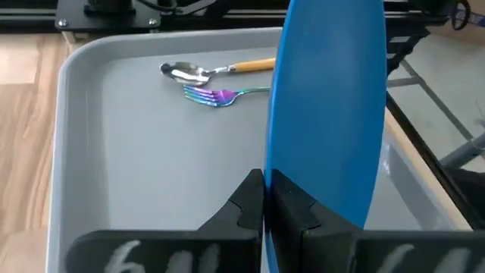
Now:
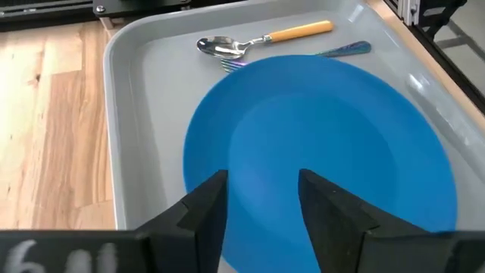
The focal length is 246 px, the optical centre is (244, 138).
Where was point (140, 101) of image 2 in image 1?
[95, 120]
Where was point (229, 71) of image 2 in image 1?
[190, 98]
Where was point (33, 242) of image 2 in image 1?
on the gripper
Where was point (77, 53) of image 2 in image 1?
[32, 65]
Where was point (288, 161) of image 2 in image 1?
hidden
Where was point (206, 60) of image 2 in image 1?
[169, 83]
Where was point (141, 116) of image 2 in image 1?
[94, 136]
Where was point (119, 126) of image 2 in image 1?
[67, 146]
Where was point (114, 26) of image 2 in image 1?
[77, 40]
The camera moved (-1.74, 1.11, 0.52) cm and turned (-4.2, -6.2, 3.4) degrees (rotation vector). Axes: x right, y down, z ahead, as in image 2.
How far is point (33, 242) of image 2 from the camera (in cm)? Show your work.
Same point in image 1: it moves with the camera, so can't triangulate
Depth by eye ≈ 3.4 cm
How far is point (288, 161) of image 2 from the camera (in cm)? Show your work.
Same point in image 1: hidden, so can't triangulate
Depth by eye ≈ 24.6 cm
